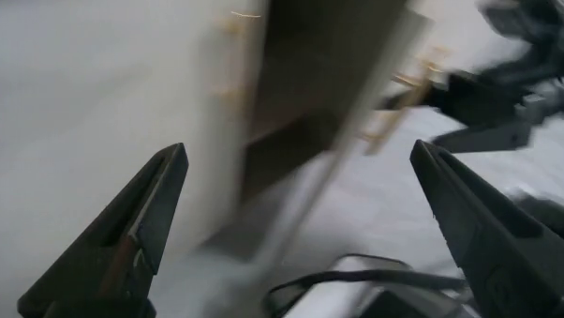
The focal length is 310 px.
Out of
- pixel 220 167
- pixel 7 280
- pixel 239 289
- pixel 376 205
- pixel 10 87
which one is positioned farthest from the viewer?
pixel 376 205

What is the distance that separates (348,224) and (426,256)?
0.274 m

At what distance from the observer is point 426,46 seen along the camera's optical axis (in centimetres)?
78.6

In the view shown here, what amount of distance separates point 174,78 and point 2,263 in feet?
0.861

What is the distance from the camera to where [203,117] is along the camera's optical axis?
36.4cm

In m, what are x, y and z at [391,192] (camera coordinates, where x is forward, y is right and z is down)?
(1.035, 0.370, 0.114)

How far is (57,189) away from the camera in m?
0.284

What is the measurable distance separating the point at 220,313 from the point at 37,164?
2.043ft

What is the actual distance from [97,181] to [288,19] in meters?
0.267

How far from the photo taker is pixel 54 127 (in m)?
0.234

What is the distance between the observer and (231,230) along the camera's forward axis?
84.9 centimetres

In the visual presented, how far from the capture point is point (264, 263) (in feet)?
2.696

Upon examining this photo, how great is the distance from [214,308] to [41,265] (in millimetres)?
476

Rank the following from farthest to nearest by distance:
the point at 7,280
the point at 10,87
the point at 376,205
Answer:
the point at 376,205, the point at 7,280, the point at 10,87

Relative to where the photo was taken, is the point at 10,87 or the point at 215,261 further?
the point at 215,261

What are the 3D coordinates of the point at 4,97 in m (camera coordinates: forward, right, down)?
(0.193, -0.178, -0.040)

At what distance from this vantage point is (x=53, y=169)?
0.264 metres

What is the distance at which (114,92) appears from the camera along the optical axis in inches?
9.82

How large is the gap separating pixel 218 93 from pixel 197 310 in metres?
0.603

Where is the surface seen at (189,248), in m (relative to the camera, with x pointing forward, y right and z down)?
(0.704, -0.215, 0.208)

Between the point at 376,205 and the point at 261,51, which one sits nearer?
the point at 261,51

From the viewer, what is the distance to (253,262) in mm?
817

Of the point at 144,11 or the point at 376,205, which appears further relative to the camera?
the point at 376,205
